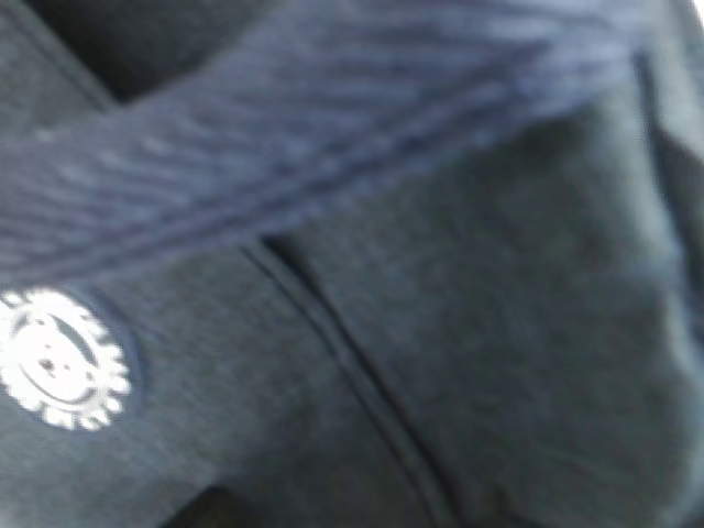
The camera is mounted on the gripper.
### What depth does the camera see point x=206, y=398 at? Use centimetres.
14.3

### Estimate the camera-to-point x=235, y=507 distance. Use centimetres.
13.3

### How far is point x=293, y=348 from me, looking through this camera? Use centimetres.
13.9

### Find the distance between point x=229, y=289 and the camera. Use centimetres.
14.1

